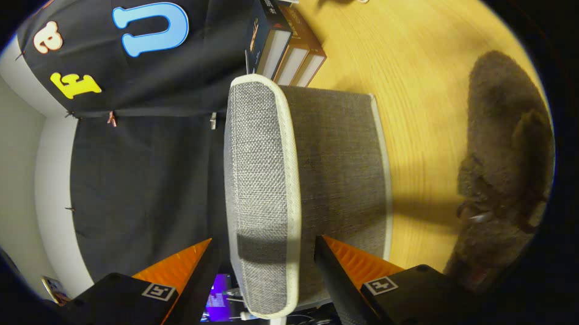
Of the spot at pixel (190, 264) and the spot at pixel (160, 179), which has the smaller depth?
the spot at pixel (190, 264)
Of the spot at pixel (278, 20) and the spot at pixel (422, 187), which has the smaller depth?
the spot at pixel (422, 187)
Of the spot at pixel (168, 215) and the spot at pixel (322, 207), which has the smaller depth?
the spot at pixel (322, 207)
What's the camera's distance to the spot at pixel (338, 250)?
126 millimetres
